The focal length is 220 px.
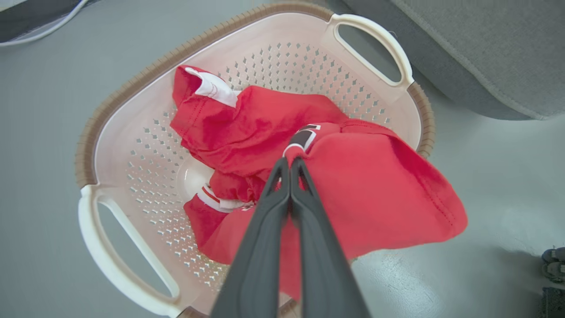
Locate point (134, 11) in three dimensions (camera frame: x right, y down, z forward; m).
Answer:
(-0.238, -0.229, 0.336)

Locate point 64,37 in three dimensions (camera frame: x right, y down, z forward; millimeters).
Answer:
(-323, -173, 301)

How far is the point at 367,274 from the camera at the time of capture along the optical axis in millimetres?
255

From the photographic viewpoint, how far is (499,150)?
36.2 cm

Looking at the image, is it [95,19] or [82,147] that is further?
[95,19]

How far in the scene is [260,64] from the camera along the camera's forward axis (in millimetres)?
265

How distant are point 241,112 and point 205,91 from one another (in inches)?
2.28

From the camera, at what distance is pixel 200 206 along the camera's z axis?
0.250m

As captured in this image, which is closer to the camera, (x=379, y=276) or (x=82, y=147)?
(x=82, y=147)

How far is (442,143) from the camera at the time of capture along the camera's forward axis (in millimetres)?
350

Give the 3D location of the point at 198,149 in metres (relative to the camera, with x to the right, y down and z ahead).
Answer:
(-0.086, -0.004, 0.226)

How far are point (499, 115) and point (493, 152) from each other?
0.392ft

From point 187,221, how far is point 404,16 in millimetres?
380

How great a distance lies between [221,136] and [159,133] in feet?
0.199

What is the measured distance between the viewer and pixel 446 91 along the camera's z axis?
1.032 feet

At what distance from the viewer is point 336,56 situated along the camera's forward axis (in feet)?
0.829

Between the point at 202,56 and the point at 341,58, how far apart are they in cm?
15.3

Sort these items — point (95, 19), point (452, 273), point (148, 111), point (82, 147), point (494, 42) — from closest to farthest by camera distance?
1. point (82, 147)
2. point (148, 111)
3. point (494, 42)
4. point (452, 273)
5. point (95, 19)

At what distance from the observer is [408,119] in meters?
0.217

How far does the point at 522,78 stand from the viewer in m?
0.228

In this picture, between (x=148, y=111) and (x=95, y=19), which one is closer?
(x=148, y=111)

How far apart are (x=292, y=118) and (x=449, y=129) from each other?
294 mm

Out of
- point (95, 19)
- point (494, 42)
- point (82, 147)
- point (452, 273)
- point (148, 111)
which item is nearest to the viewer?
point (82, 147)
